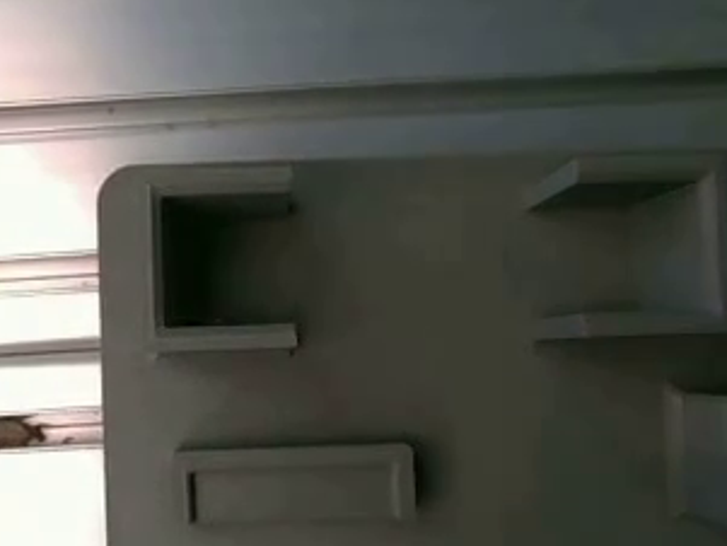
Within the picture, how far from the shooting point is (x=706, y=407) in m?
0.233

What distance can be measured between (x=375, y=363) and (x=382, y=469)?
0.089 feet

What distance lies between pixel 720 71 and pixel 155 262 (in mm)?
161

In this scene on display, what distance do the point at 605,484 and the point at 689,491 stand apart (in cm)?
2.0

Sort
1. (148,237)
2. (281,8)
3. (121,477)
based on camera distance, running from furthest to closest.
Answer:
(281,8), (121,477), (148,237)

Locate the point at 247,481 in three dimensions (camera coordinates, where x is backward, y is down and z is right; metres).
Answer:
(-0.226, 0.050, -0.028)

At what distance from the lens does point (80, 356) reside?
0.240 meters

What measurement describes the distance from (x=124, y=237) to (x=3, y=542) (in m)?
0.084

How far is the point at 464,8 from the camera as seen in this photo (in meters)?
0.258

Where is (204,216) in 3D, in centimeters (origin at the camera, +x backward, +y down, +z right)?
(-22.9, -1.4, -3.9)

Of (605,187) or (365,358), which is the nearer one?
(605,187)

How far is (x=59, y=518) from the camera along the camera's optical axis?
0.237 meters

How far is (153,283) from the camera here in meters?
0.198

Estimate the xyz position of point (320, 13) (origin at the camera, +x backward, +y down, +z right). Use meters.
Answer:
(-0.254, -0.068, -0.012)

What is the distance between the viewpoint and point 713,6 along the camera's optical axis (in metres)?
0.265

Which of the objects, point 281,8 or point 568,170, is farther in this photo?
point 281,8

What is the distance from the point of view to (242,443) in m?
0.235

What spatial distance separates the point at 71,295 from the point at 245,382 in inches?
2.00

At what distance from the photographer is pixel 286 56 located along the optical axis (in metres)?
0.252

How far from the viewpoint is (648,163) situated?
21.3 centimetres

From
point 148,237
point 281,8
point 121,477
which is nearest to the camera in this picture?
point 148,237

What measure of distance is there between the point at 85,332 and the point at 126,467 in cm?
3.7
